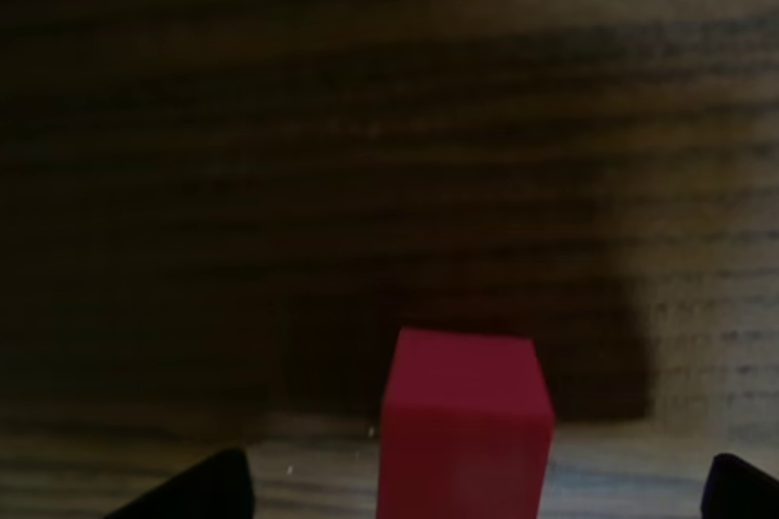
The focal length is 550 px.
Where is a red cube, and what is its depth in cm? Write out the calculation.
Location: (461, 435)
Endpoints: (379, 431), (551, 442)
Size in pixels = sqrt((551 - 379)^2 + (442 - 431)^2) = 172 px
Real size ≈ 2.5 cm
Distance from the camera = focal length * real size / size in pixels = 550 * 2.5 / 172 = 8.0 cm
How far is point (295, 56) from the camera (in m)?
0.089
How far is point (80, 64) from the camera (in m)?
0.089
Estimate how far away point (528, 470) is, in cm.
8.0
